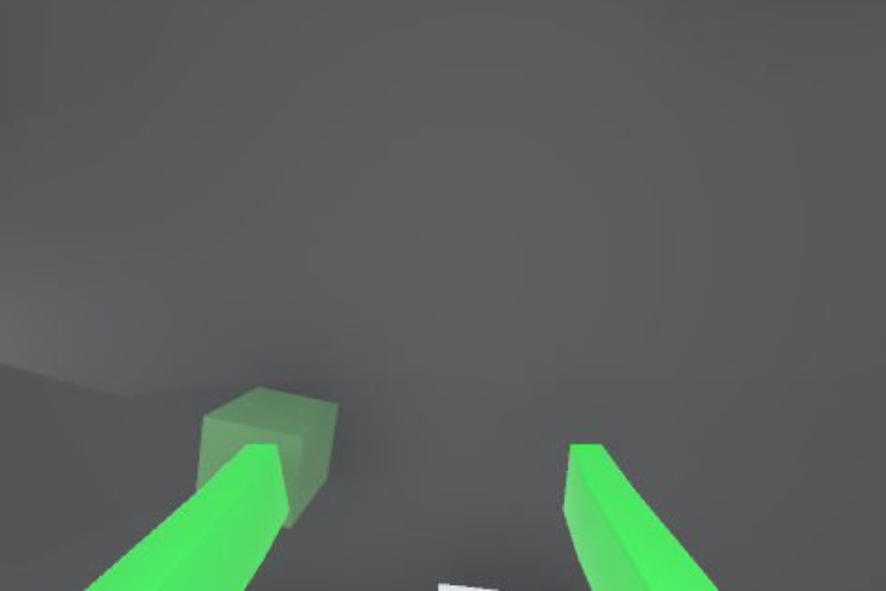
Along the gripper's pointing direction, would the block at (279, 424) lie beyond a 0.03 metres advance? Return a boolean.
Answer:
False
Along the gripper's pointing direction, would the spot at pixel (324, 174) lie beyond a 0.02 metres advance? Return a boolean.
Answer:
True
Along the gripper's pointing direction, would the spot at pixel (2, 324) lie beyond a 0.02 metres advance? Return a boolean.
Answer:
True
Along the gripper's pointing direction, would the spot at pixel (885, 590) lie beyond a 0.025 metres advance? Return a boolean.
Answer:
False
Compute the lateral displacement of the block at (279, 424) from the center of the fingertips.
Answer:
Left: 1.7 inches.
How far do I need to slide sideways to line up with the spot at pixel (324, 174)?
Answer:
Left: 1.3 inches.
